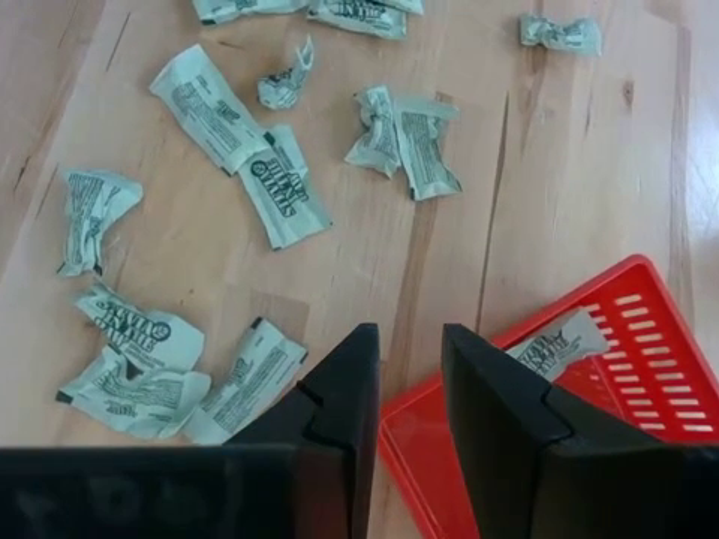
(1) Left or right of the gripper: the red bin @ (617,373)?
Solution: right
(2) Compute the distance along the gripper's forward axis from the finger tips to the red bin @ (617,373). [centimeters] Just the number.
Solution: 12.8
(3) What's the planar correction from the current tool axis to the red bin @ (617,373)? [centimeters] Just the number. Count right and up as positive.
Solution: [11.9, -8.9]
